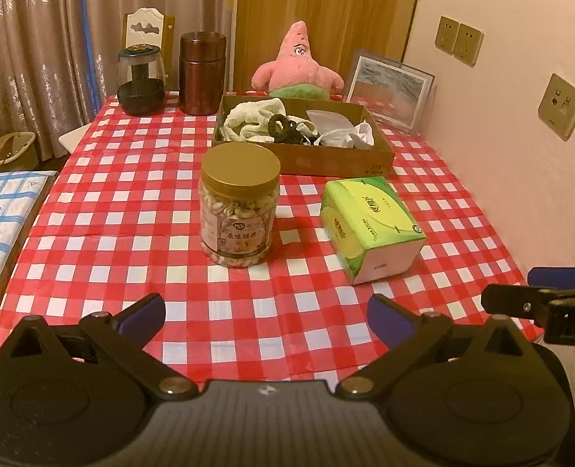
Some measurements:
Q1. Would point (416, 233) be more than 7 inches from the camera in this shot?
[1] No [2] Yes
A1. 2

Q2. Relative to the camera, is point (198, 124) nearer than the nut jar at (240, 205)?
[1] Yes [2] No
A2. 2

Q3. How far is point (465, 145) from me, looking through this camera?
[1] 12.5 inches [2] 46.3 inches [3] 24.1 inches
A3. 3

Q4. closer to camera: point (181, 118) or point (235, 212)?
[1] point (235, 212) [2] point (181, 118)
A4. 1

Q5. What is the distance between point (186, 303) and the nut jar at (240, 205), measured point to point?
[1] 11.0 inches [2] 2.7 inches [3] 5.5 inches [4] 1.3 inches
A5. 3

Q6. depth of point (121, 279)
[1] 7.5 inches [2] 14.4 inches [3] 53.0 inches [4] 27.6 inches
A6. 2

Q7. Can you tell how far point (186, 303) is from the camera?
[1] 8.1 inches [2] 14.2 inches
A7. 2

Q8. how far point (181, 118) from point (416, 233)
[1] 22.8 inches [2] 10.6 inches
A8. 1

